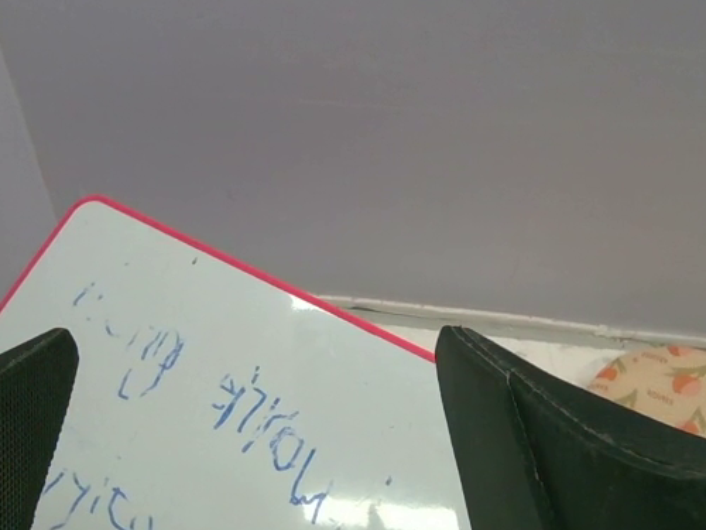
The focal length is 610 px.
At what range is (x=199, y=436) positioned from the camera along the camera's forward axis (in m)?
0.42

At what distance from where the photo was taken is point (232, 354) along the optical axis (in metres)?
0.44

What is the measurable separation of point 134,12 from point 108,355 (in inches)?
11.75

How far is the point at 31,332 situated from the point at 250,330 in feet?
0.62

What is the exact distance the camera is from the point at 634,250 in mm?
633

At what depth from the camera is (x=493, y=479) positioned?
4.51 inches

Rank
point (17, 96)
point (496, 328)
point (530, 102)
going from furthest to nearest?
point (496, 328)
point (17, 96)
point (530, 102)

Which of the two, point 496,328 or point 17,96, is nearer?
point 17,96

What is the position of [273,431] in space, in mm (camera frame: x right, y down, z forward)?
(-55, 114, 414)

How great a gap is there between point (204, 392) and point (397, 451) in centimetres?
14.3

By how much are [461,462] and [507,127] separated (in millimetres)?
468

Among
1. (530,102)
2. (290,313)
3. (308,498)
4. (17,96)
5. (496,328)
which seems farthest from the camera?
(496,328)

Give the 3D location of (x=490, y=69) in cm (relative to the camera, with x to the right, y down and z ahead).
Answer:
(11.3, -16.3, 52.5)

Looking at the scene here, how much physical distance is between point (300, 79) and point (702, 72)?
0.33 m

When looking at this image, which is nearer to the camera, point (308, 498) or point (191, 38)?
point (308, 498)

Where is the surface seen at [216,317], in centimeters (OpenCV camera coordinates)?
(-10.4, 4.0, 45.7)

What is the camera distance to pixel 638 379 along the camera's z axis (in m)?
0.59

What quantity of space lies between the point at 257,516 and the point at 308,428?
0.07 m

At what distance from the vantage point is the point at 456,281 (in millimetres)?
684

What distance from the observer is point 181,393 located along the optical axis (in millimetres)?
435

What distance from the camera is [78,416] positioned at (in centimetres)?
44.0

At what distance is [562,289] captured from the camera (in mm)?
675

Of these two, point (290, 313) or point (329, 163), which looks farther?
point (329, 163)
